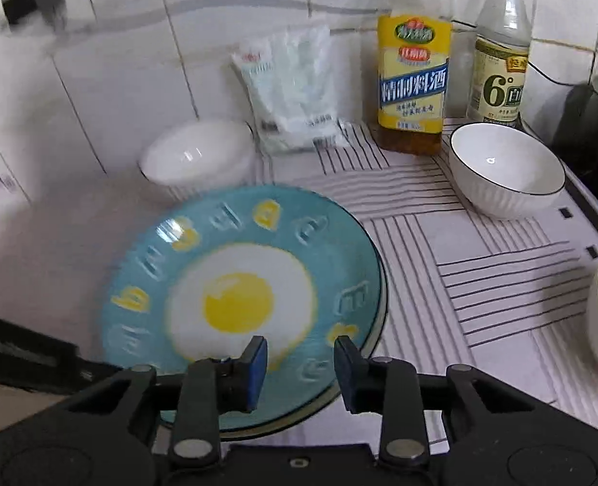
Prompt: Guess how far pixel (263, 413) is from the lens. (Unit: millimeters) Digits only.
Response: 166

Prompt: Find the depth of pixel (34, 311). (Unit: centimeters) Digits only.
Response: 29.0

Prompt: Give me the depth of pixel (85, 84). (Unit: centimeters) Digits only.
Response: 34.4

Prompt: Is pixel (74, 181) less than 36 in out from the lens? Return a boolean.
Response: true

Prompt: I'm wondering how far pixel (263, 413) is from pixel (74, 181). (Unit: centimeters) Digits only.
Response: 43.5

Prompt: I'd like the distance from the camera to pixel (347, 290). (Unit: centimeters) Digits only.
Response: 22.9

